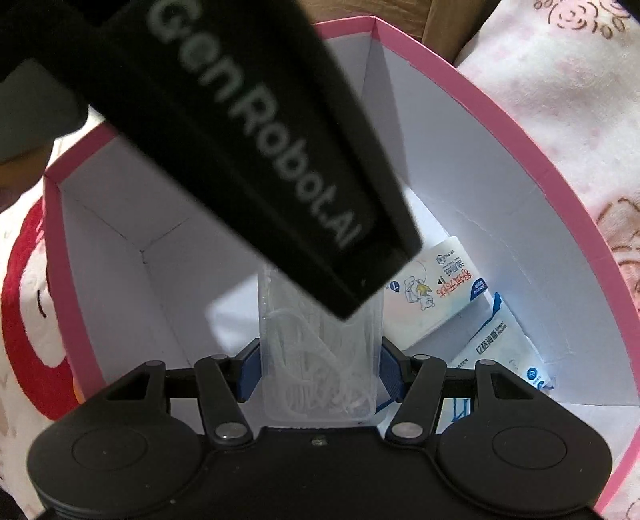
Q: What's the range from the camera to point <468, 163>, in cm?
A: Its depth is about 16.9 cm.
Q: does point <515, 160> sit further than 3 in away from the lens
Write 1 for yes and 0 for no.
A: 1
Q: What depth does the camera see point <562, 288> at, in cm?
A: About 14.2 cm.
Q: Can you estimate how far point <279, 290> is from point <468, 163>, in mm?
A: About 149 mm.
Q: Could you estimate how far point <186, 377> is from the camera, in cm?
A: Roughly 8.5 cm from the viewpoint.
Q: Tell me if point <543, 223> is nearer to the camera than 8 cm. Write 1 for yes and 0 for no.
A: 0
